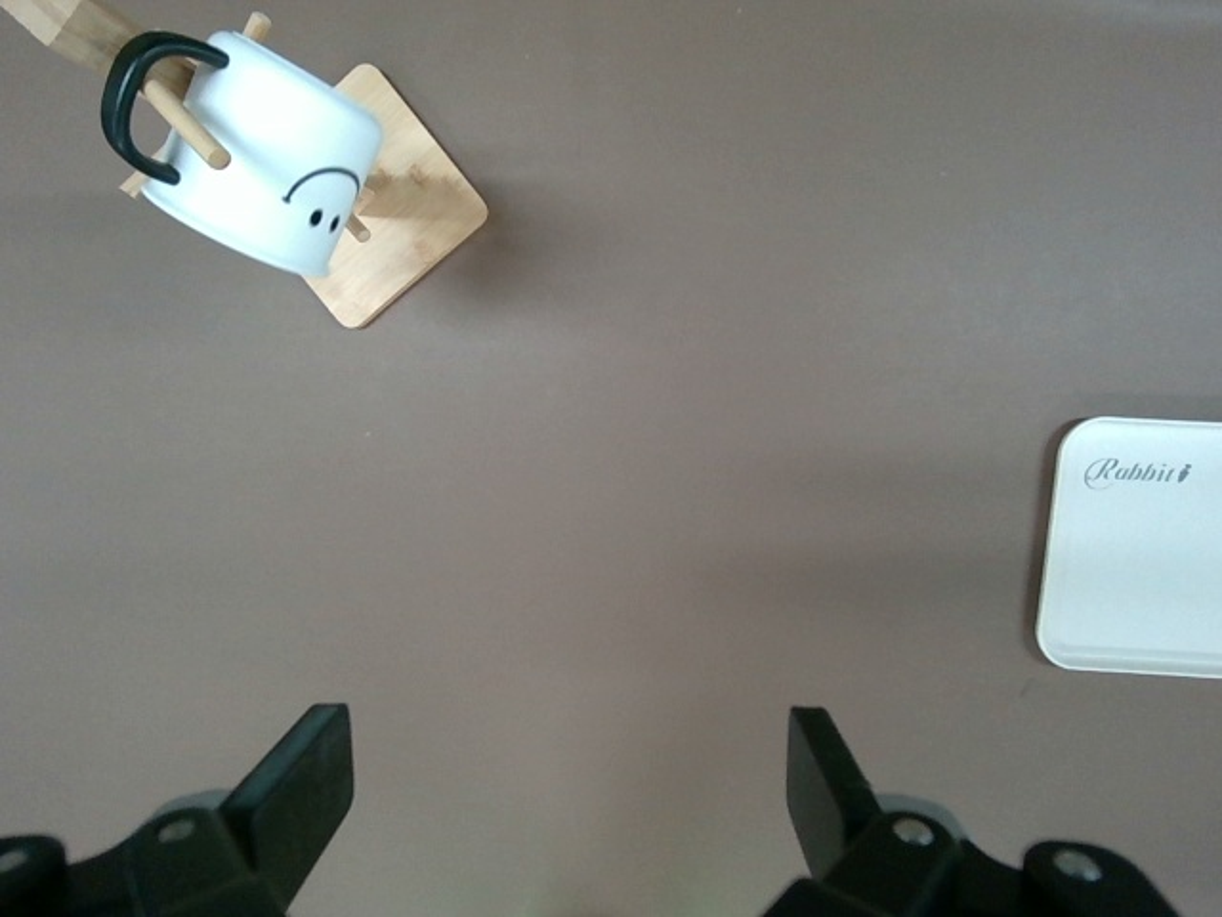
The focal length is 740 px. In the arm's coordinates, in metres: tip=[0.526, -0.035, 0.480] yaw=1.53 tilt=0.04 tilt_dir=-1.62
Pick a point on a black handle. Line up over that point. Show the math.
Black handle: at (146, 48)
Going straight down, the gripper lands at: (631, 488)
Offset right in the image ~ -0.190 m
Offset up in the image ~ 0.227 m
Image right, in the arm's axes = (cos(yaw), sin(yaw)) = (cos(1.53), sin(1.53)) = (0.041, 0.999)
Image up, in the arm's axes = (-sin(yaw), cos(yaw)) = (-0.999, 0.041)
Move = offset right * image right + offset up * image up = -0.190 * (0.041, 0.999) + 0.227 * (-0.999, 0.041) = (-0.235, -0.181) m
New position = tip + move = (0.526, -0.035) + (-0.235, -0.181) = (0.291, -0.216) m
Length of the move = sqrt((-0.235)**2 + (-0.181)**2) = 0.297 m
Lined up already (within 0.02 m)? 0.297 >= 0.02, so no
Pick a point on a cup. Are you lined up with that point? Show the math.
Cup: at (302, 144)
Going straight down, the gripper lands at: (631, 488)
Offset right in the image ~ -0.142 m
Offset up in the image ~ 0.199 m
Image right, in the arm's axes = (cos(yaw), sin(yaw)) = (cos(1.53), sin(1.53)) = (0.041, 0.999)
Image up, in the arm's axes = (-sin(yaw), cos(yaw)) = (-0.999, 0.041)
Move = offset right * image right + offset up * image up = -0.142 * (0.041, 0.999) + 0.199 * (-0.999, 0.041) = (-0.205, -0.134) m
New position = tip + move = (0.526, -0.035) + (-0.205, -0.134) = (0.321, -0.169) m
Length of the move = sqrt((-0.205)**2 + (-0.134)**2) = 0.245 m
Lined up (within 0.02 m)? 0.245 >= 0.02, so no
